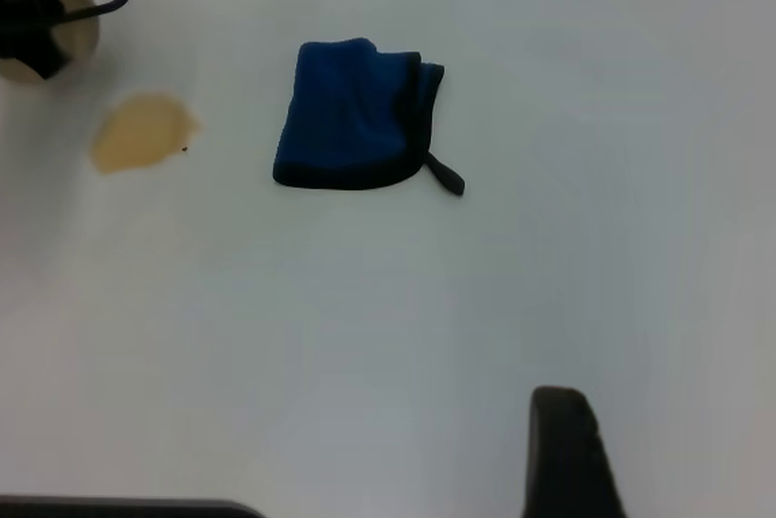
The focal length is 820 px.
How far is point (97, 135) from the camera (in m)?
0.601
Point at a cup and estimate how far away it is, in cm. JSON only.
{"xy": [74, 37], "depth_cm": 59.8}
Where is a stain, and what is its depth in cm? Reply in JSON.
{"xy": [142, 131], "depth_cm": 60.2}
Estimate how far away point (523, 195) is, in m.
0.558
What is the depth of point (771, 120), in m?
0.582
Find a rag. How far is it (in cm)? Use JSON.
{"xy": [354, 110], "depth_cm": 59.0}
